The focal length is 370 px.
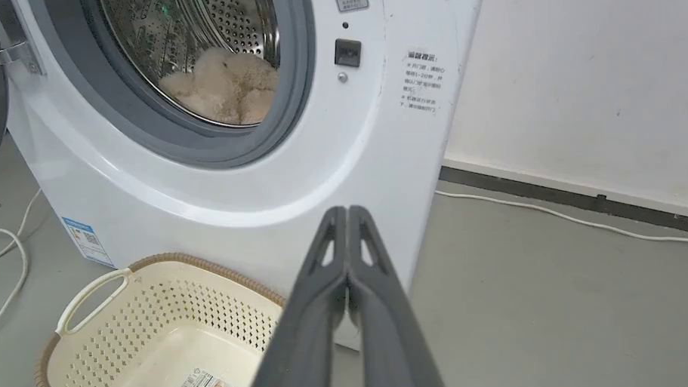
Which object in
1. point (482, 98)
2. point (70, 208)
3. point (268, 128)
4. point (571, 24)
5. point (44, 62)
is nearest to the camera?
point (268, 128)

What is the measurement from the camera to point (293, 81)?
13.82 inches

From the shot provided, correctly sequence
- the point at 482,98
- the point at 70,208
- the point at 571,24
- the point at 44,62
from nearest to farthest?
the point at 44,62
the point at 70,208
the point at 571,24
the point at 482,98

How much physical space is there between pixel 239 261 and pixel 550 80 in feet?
2.295

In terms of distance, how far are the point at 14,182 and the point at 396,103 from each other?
3.597 ft

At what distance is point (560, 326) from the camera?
0.665 meters

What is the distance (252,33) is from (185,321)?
0.533 metres

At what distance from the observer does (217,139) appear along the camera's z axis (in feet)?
1.555

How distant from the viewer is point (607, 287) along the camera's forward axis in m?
0.732

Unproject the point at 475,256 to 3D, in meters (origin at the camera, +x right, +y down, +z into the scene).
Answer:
(0.278, 0.135, 0.788)

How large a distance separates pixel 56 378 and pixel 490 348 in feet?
2.084

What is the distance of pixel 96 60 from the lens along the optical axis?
0.455m

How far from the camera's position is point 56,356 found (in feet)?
1.442

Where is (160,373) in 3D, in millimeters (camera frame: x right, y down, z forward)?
(-287, 281, 563)

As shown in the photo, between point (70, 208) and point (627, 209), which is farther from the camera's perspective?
point (627, 209)

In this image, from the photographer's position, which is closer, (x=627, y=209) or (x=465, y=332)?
(x=465, y=332)

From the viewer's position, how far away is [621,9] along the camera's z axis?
0.648 m

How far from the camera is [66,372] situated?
453mm

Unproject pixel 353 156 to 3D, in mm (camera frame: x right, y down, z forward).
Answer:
(8, -37, 366)

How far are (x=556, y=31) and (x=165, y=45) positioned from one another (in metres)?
0.699

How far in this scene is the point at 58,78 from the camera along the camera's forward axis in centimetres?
45.4

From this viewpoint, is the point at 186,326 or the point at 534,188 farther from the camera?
the point at 534,188

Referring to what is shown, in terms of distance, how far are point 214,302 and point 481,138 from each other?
68.2cm
